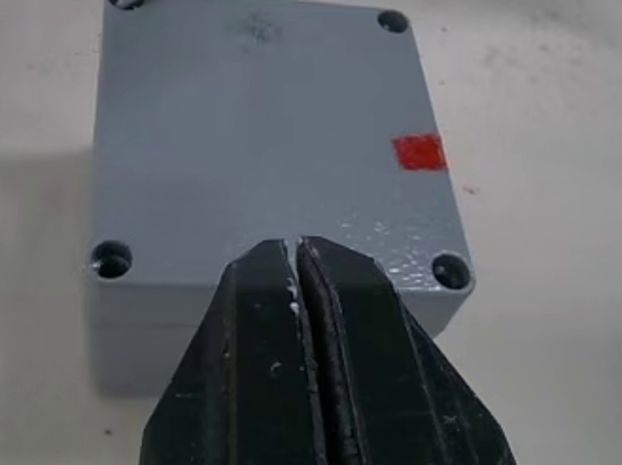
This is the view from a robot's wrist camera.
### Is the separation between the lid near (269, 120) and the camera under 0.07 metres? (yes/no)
no

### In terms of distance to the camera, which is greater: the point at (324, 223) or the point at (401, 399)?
The point at (324, 223) is deeper.

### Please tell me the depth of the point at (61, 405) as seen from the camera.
About 0.168 metres from the camera.

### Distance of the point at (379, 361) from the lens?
I'd estimate 0.070 metres.

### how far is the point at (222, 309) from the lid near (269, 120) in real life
approx 0.085 metres

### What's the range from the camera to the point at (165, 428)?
Depth: 0.065 metres.

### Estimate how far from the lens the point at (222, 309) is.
Looks like 0.077 metres.

